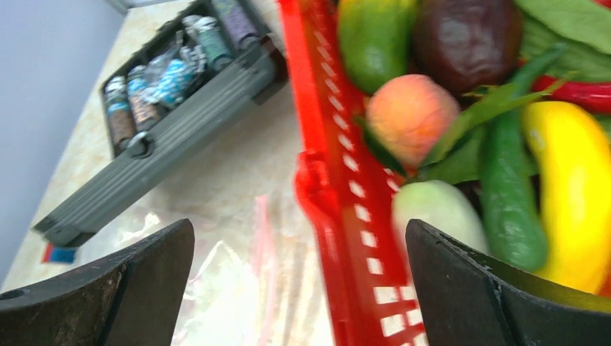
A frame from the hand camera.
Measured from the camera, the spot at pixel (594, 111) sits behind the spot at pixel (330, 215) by 1.5 in.
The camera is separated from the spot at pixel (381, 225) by 8.7 in.
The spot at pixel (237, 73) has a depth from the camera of 13.1 in.
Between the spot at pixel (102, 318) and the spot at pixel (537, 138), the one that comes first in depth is the spot at pixel (102, 318).
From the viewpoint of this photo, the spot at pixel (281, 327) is 16.3 in away.
